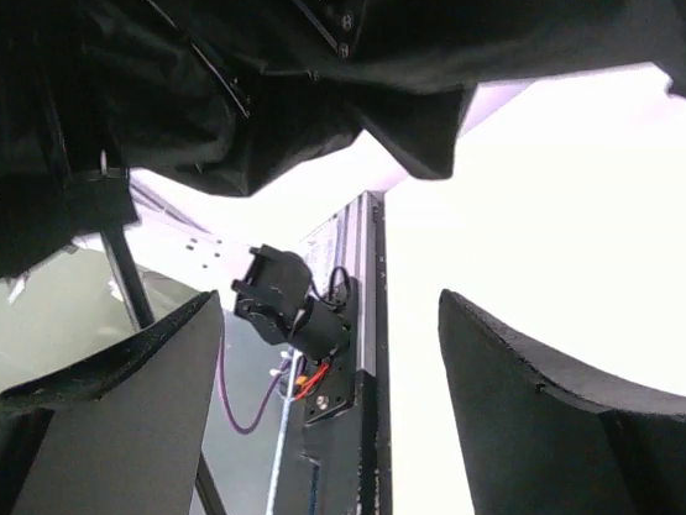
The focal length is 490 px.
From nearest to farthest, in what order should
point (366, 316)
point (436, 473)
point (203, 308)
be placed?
point (203, 308) < point (436, 473) < point (366, 316)

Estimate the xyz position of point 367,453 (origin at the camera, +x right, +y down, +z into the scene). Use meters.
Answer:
(0.024, 0.184, 0.461)

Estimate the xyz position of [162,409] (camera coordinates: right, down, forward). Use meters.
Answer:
(-0.036, 0.031, 0.098)

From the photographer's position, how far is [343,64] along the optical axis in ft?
0.556

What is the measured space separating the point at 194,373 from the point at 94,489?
0.160 ft

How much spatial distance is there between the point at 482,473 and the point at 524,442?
1.15 inches

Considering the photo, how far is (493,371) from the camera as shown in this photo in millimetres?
100

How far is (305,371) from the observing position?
1.984 feet

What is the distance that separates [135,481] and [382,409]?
432 mm

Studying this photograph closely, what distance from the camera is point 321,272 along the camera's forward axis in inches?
30.41

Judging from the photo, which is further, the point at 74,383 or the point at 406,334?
the point at 406,334

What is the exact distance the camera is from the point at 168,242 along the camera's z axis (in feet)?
1.686

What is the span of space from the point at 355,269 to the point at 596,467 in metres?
0.623

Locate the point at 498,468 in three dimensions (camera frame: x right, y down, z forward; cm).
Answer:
(3.1, 4.2, 9.9)

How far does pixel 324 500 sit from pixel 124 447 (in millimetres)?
430

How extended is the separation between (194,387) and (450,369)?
0.068m

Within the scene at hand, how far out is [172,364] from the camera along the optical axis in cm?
10.4

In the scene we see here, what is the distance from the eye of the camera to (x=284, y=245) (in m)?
0.928

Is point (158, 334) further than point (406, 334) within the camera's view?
No

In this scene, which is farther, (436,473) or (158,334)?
(436,473)

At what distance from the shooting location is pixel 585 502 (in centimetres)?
6.8

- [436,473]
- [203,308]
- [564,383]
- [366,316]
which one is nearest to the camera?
[564,383]

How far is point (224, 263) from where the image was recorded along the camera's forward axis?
526 millimetres
